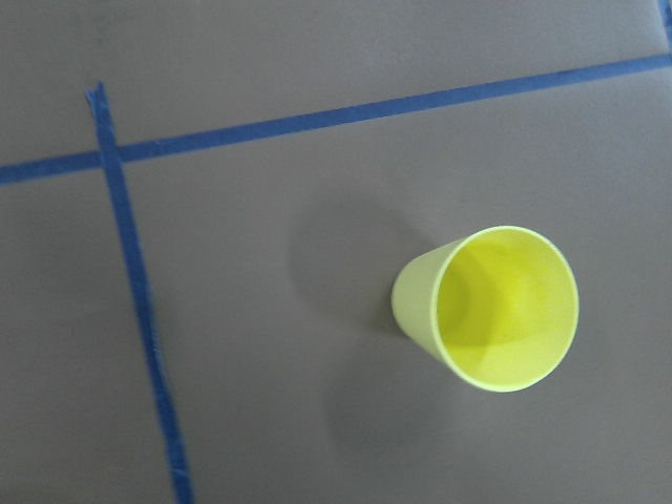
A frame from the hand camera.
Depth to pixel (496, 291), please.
About 0.29 metres from the camera.
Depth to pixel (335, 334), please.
About 0.29 metres from the camera.
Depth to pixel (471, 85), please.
About 0.32 metres from the camera.
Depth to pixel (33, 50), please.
About 0.26 metres from the camera.
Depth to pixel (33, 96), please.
About 0.26 metres from the camera.
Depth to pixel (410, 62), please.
About 0.31 metres from the camera.
